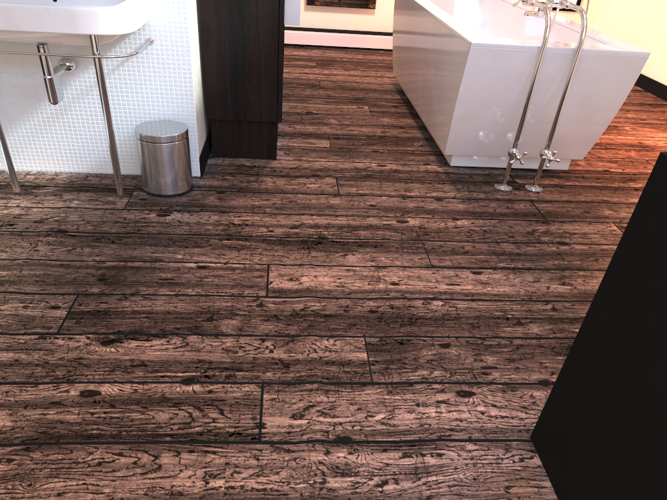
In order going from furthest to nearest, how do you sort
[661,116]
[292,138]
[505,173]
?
1. [661,116]
2. [292,138]
3. [505,173]

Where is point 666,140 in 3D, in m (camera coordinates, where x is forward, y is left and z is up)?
(3.68, -2.13, 0.85)

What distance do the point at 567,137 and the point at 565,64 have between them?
0.42 m

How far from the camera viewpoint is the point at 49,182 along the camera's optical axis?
256 centimetres

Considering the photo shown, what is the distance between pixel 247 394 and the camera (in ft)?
5.04

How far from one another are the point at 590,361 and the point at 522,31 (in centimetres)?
308

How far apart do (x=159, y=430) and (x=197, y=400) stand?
0.13 meters

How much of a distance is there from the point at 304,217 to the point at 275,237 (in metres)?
0.22

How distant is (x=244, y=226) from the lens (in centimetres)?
233

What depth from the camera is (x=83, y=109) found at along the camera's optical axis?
2503 mm

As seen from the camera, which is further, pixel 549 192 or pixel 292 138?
pixel 292 138

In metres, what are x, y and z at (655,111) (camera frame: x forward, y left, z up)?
(4.27, -2.38, 1.20)

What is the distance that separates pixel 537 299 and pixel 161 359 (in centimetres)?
127

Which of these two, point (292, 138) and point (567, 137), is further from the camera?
point (292, 138)

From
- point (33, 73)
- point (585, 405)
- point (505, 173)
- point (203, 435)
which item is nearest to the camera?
point (585, 405)

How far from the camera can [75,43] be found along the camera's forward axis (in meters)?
2.10

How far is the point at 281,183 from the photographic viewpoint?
2718 millimetres

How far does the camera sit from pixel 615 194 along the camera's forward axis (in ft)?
9.37

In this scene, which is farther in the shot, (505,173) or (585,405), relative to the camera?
(505,173)

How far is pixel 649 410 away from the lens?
1005 millimetres

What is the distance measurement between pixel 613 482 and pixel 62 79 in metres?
2.45

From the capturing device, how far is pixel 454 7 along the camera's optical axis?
4.28 meters

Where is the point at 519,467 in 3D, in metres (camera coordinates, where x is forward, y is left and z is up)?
(1.40, -0.45, -0.47)
